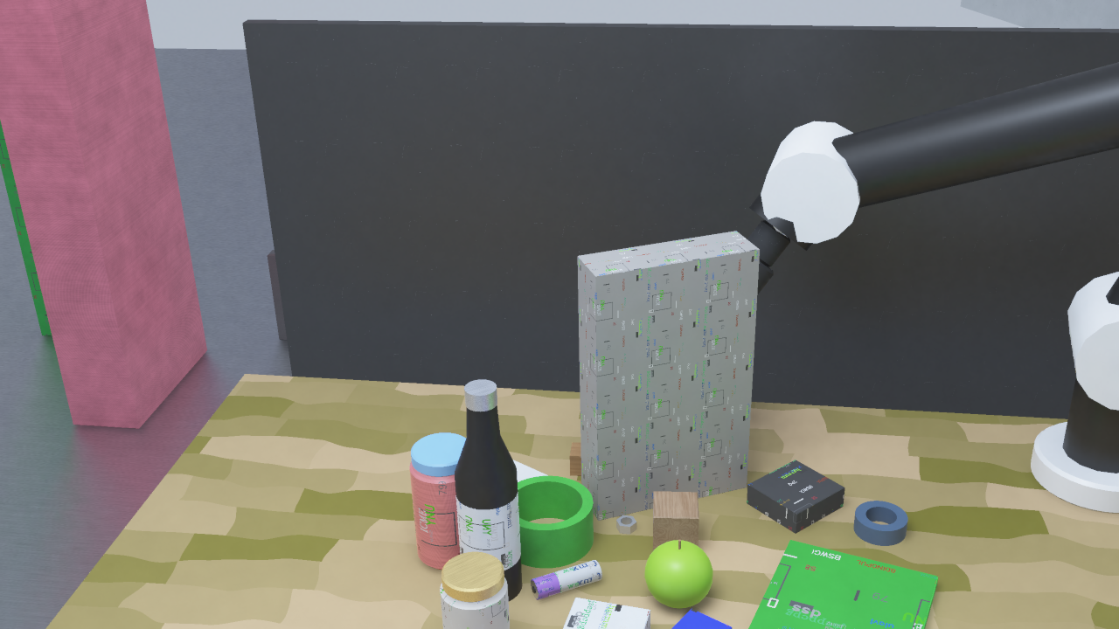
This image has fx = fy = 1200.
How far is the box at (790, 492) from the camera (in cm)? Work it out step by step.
True size ≈ 8.0 cm
Edge pixels: (763, 476), (827, 515)
Apparent size = √((827 − 763)² + (515 − 476)²) = 75 px
Depth = focal length × true size / apparent size = 1200 × 8.0 / 75 = 128.0 cm
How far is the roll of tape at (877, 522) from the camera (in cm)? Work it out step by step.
True size ≈ 5.4 cm
Edge pixels: (854, 520), (907, 526)
Apparent size = √((907 − 854)² + (526 − 520)²) = 53 px
Depth = focal length × true size / apparent size = 1200 × 5.4 / 53 = 122.3 cm
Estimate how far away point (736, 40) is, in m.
1.497
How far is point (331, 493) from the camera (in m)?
1.360
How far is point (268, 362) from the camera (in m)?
2.946
